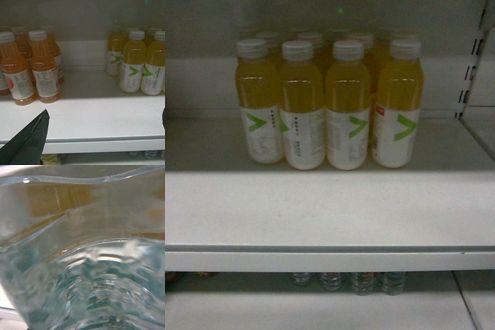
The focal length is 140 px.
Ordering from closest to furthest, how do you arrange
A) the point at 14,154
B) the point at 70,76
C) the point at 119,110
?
1. the point at 14,154
2. the point at 119,110
3. the point at 70,76

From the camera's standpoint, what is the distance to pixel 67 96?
17.18 inches

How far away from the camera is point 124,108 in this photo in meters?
0.37

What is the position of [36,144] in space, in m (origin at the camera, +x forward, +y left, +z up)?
(0.082, 0.027, -0.036)

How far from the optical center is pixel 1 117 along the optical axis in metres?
0.37

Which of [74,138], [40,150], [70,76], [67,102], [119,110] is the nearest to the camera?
[40,150]

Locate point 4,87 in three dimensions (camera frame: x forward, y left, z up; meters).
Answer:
(0.444, 0.239, -0.016)

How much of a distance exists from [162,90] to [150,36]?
0.17 meters

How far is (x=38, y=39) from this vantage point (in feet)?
1.11

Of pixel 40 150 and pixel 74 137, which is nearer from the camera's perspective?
pixel 40 150

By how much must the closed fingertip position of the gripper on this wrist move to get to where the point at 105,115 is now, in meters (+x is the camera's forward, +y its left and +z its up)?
(0.258, -0.044, -0.059)

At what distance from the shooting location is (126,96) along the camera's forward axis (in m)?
0.42

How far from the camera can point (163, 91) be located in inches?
16.70

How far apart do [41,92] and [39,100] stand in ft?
0.14

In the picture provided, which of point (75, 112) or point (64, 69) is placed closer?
point (75, 112)

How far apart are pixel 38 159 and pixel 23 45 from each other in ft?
1.37

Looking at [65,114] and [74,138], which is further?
[65,114]

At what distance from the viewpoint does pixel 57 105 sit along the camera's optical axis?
0.40 metres

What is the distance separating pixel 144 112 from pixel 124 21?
0.33 metres

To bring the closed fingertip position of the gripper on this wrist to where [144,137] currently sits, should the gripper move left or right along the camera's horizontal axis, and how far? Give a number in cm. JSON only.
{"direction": "right", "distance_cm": 12.0}

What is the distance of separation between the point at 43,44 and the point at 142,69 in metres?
0.28

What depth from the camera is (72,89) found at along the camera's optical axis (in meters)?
0.47

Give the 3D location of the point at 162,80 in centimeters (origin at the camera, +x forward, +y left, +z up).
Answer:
(38.1, -22.8, 0.5)

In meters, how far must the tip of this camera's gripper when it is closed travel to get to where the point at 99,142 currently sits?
0.22

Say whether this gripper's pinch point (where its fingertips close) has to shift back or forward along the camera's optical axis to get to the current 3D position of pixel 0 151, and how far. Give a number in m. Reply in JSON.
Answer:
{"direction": "back", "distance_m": 0.032}

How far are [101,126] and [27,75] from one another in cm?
23.5

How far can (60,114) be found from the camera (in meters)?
0.37
